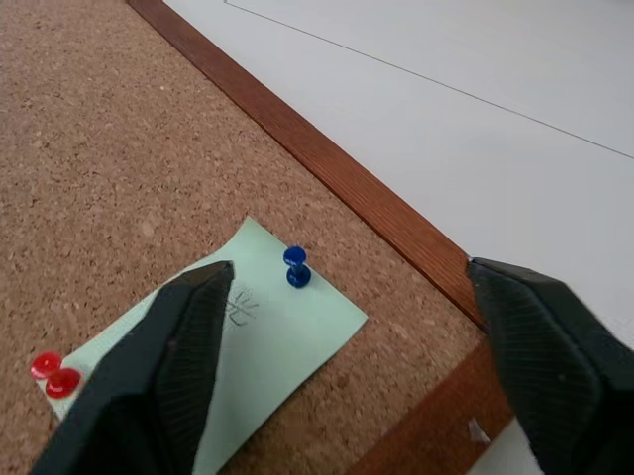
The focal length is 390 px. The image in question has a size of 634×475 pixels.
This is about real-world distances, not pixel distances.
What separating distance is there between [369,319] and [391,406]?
2.5cm

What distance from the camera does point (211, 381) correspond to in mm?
82

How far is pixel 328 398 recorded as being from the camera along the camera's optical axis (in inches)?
3.98

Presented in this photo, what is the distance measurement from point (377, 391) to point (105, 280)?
0.086m

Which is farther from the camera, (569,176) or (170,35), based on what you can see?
(170,35)

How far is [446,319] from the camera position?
11.8 centimetres

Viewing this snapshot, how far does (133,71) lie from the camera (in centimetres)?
18.7

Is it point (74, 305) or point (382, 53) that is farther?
point (382, 53)

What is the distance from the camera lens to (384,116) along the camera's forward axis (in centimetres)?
20.0

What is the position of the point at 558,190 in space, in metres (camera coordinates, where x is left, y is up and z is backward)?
(-0.112, 0.021, -0.176)

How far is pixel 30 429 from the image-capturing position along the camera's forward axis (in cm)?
9.2

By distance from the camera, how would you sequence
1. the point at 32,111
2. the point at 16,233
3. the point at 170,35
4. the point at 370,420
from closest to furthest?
the point at 370,420, the point at 16,233, the point at 32,111, the point at 170,35

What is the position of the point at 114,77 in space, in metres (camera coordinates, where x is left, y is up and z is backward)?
(0.094, 0.076, -0.183)

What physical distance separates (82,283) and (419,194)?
129 mm

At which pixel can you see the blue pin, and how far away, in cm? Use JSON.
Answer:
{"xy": [295, 268], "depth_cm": 11.7}

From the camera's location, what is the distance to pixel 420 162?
17.9cm

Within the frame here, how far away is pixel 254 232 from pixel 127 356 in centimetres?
7.3

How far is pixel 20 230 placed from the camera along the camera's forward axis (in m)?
0.126
